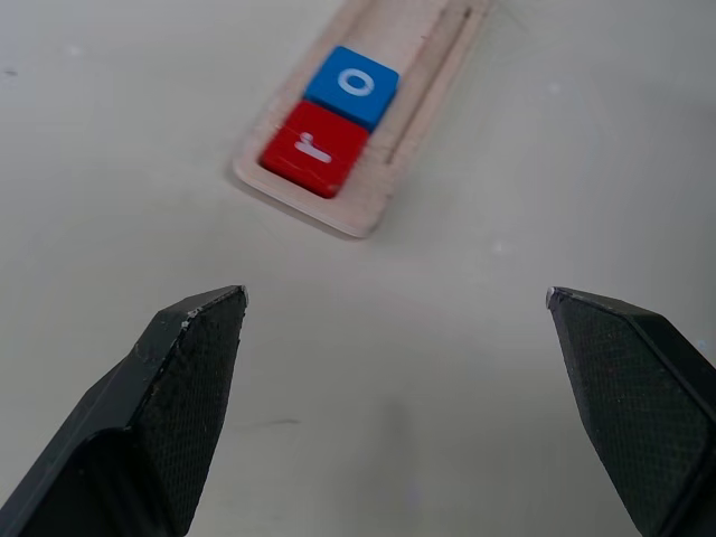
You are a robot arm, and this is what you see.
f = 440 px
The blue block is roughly 31 mm across.
